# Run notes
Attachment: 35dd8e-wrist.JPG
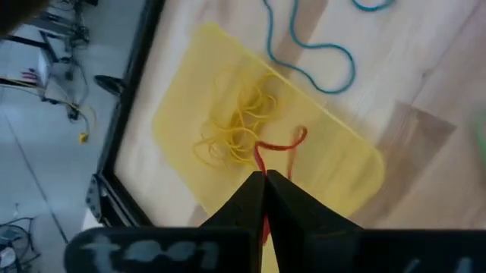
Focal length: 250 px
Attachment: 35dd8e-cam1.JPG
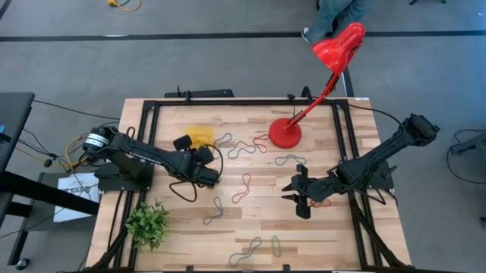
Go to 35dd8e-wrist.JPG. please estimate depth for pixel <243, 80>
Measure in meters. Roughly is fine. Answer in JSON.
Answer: {"estimate_m": 0.26}
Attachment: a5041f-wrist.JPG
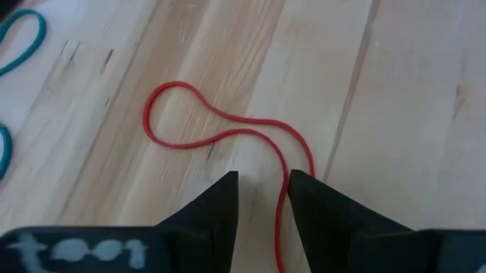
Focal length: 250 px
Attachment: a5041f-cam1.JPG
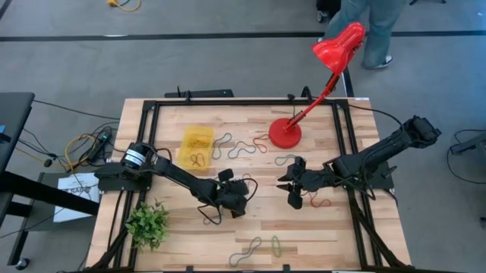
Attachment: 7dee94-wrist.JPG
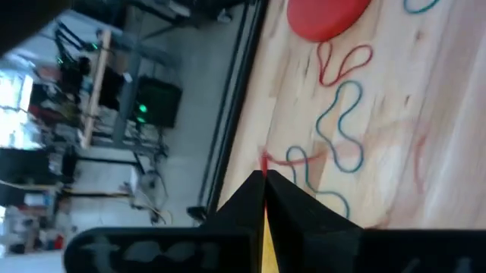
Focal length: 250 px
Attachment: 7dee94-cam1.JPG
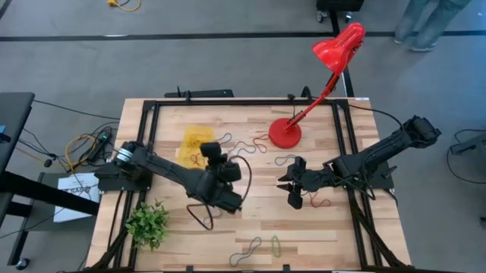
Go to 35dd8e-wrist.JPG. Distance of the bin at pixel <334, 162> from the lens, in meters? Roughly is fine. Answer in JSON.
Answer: {"estimate_m": 0.21}
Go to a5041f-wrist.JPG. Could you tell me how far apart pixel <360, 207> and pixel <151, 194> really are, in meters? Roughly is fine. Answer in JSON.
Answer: {"estimate_m": 0.08}
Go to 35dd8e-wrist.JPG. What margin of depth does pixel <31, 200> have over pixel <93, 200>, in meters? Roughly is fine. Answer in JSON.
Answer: {"estimate_m": 2.79}
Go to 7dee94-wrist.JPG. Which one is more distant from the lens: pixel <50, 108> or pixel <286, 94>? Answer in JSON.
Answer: {"estimate": "pixel <50, 108>"}
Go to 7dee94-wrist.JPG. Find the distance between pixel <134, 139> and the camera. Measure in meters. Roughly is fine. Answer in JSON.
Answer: {"estimate_m": 2.94}
